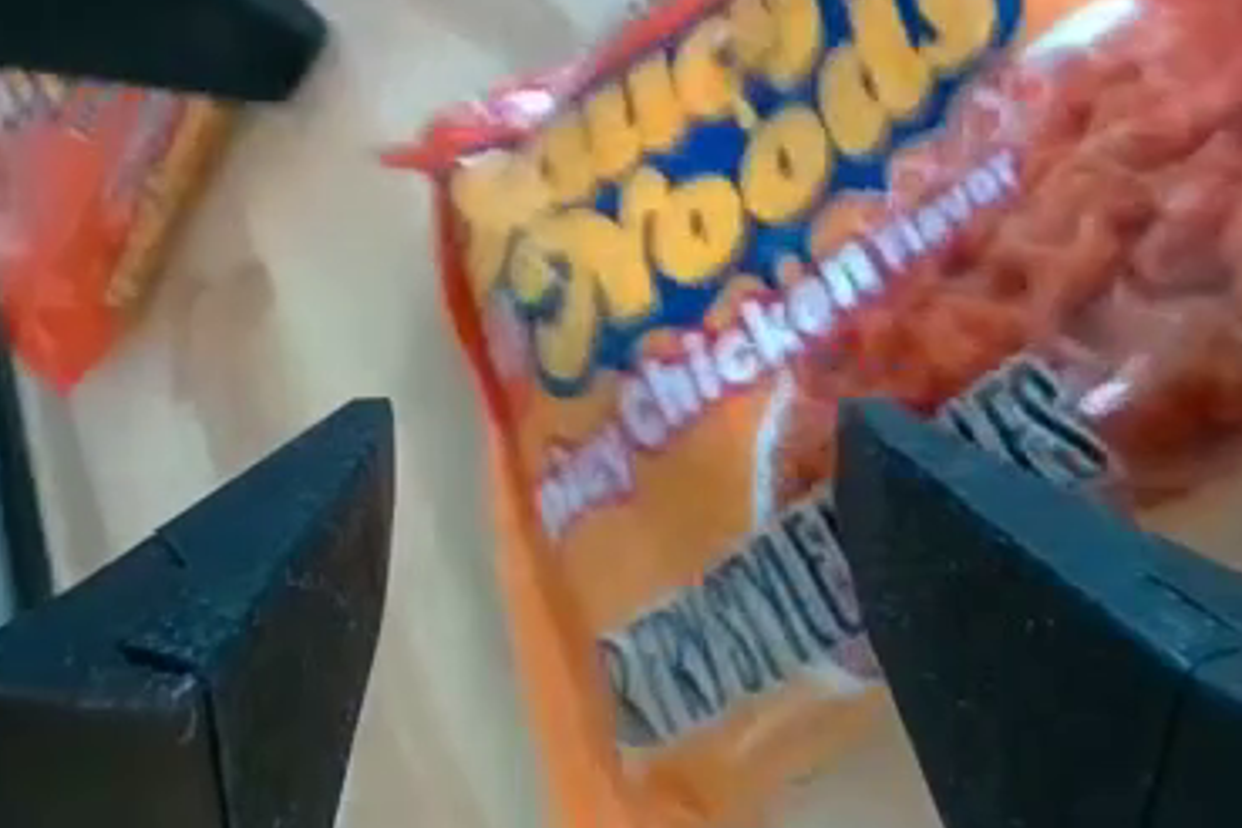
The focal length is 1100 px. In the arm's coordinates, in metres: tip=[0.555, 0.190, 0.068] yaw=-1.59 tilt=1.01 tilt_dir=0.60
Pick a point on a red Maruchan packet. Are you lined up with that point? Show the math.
Red Maruchan packet: pixel (1092, 119)
Spot straight below the gripper: (745, 487)
Gap right in the image ≈ 0.042 m
Gap up in the image ≈ 0.031 m
Image right, in the arm's axes = (cos(yaw), sin(yaw)) = (cos(-1.59), sin(-1.59)) = (-0.019, -1.000)
Image up, in the arm's axes = (-sin(yaw), cos(yaw)) = (1.000, -0.019)
Move = gap right * image right + gap up * image up = 0.042 * (-0.019, -1.000) + 0.031 * (1.000, -0.019) = (0.030, -0.043) m
New position = tip + move = (0.555, 0.190) + (0.030, -0.043) = (0.585, 0.147) m
Distance to move = sqrt(0.030^2 + (-0.043)^2) = 0.052 m
Lined up (within 0.02 m)? 0.052 >= 0.02, so no
